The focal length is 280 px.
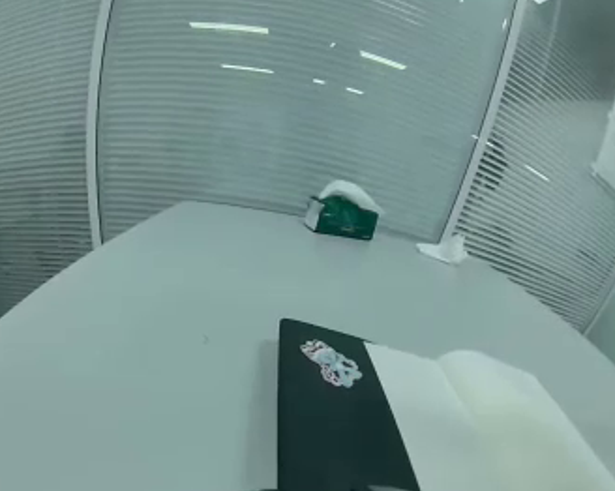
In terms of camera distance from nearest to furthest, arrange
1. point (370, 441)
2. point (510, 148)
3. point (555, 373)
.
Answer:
point (370, 441), point (555, 373), point (510, 148)

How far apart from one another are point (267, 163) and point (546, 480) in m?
0.83

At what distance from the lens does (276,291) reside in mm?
336

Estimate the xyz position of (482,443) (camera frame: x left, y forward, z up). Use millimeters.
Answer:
(-132, 151, -133)

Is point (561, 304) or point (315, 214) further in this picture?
point (561, 304)

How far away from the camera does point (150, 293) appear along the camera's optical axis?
0.28 m

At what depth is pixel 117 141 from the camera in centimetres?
73.5

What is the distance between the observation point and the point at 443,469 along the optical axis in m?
0.12

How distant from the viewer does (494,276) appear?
751 millimetres

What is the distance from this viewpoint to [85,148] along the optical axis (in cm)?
72.2

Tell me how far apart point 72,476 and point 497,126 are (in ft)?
3.68

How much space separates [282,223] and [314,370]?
1.792ft

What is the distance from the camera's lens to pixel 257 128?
2.543 feet

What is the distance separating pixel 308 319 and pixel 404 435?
0.550ft

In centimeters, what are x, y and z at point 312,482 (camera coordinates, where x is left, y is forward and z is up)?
(-0.3, 9.8, -10.7)

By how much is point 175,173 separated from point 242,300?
630mm

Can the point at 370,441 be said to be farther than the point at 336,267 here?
No

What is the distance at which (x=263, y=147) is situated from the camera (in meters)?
0.79

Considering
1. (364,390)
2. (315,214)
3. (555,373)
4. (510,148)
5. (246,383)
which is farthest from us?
(510,148)

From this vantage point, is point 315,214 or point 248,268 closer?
point 248,268

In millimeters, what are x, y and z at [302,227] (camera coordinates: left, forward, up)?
(11, 703, 43)

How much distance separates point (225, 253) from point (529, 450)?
1.423 ft

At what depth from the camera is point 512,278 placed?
965mm
